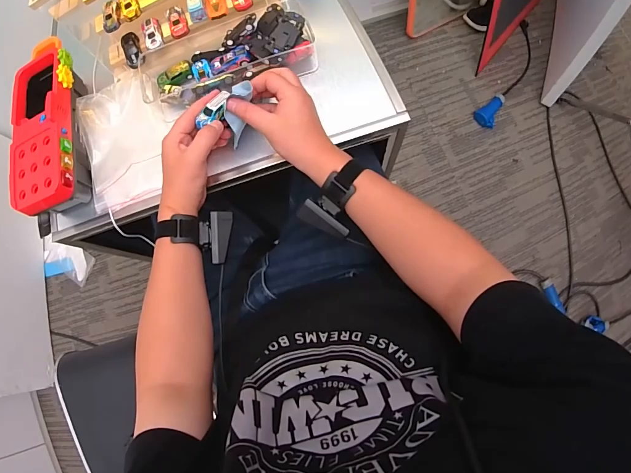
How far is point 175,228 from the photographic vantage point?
0.438 m

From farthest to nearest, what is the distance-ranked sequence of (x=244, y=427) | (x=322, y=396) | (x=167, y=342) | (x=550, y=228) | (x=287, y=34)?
(x=550, y=228), (x=287, y=34), (x=167, y=342), (x=322, y=396), (x=244, y=427)

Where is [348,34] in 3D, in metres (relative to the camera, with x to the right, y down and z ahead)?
(0.060, -0.313, 0.536)

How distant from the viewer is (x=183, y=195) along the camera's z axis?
44.0 centimetres

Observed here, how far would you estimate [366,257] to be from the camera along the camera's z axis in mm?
538

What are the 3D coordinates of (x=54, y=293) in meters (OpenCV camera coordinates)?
(-1.024, 0.262, 1.242)

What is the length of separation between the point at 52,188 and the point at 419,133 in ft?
3.640

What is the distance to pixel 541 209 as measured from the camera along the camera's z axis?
118.2cm

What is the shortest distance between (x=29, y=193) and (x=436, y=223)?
21.40 inches

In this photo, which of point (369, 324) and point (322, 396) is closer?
point (322, 396)

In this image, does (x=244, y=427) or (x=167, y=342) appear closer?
(x=244, y=427)

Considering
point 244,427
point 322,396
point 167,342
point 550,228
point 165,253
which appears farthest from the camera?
point 550,228

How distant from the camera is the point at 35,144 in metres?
0.443

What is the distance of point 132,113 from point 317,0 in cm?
36.7

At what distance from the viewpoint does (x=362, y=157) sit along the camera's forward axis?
65.0 centimetres

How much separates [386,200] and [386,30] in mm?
1250

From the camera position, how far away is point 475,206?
1.194m

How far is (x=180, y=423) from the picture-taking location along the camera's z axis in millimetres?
335

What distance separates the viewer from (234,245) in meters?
0.611

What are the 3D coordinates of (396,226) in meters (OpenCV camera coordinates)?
(0.091, -0.010, 0.423)

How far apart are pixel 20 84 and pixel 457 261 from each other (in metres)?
0.720

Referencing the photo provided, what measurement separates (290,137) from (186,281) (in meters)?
0.212

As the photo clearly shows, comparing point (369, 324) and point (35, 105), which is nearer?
point (369, 324)
